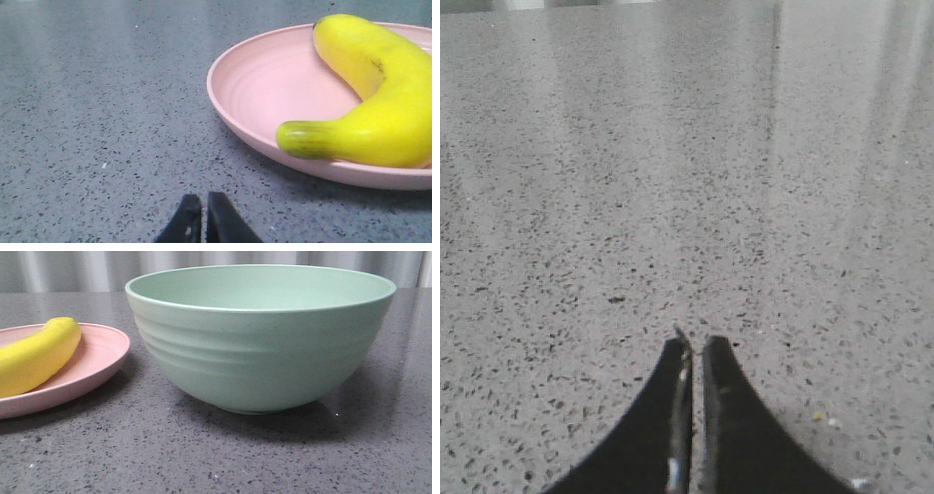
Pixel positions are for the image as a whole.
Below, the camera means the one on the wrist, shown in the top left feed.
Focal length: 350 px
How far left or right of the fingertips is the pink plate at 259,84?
right by 4.8 cm

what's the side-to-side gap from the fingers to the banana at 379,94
right by 9.1 cm

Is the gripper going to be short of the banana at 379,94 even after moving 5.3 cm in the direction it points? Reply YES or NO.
YES

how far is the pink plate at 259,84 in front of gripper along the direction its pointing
17.6 cm

